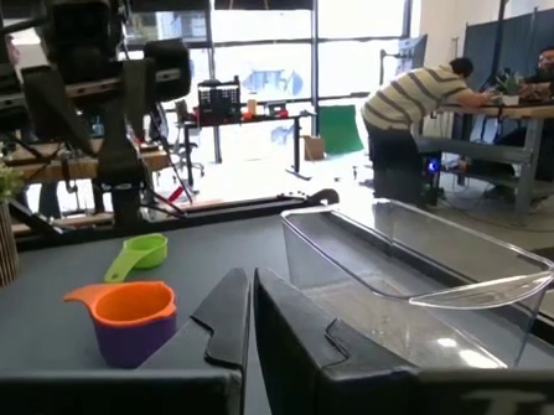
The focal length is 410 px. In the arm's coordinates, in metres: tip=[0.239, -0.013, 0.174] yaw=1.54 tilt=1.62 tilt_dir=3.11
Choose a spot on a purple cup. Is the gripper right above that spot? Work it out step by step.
Purple cup: pixel (130, 338)
Spot straight below the gripper: below the picture
Offset right in the picture ≈ -0.097 m
Offset up in the picture ≈ 0.213 m
Picture right, in the arm's axes = (cos(yaw), sin(yaw)) = (cos(1.54), sin(1.54)) = (0.031, 1.000)
Picture up, in the arm's axes = (-sin(yaw), cos(yaw)) = (-1.000, 0.031)
Move = offset right × picture right + offset up × picture up = -0.097 × (0.031, 1.000) + 0.213 × (-1.000, 0.031) = (-0.216, -0.090) m
Goal = tip + move = (0.239, -0.013) + (-0.216, -0.090) = (0.023, -0.103) m
Distance to move = √((-0.216)² + (-0.090)²) = 0.234 m
Lined up (within 0.02 m)? 0.234 ≥ 0.02, so no
